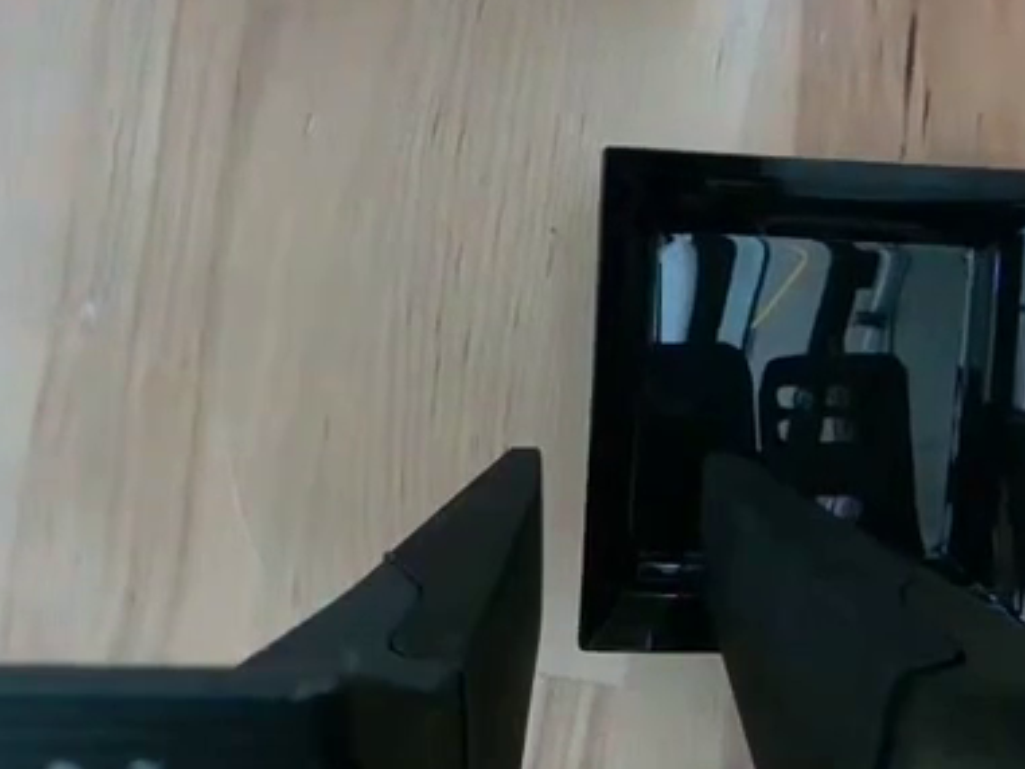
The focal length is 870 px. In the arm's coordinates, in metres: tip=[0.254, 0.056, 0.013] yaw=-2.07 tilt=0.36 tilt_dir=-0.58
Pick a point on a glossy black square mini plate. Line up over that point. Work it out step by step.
Glossy black square mini plate: at (851, 315)
Spot straight below the gripper: (633, 486)
Offset right in the image: about 0.030 m
Offset up in the image: about 0.023 m
Image right, in the arm's axes = (cos(yaw), sin(yaw)) = (cos(-2.07), sin(-2.07)) = (-0.479, -0.878)
Image up, in the arm's axes = (-sin(yaw), cos(yaw)) = (0.878, -0.479)
Move = offset right * image right + offset up * image up = 0.030 * (-0.479, -0.878) + 0.023 * (0.878, -0.479) = (0.006, -0.037) m
Goal = tip + move = (0.254, 0.056) + (0.006, -0.037) = (0.260, 0.019) m
Distance to move = sqrt(0.006^2 + (-0.037)^2) = 0.037 m
Lined up already (within 0.02 m)? 0.037 >= 0.02, so no
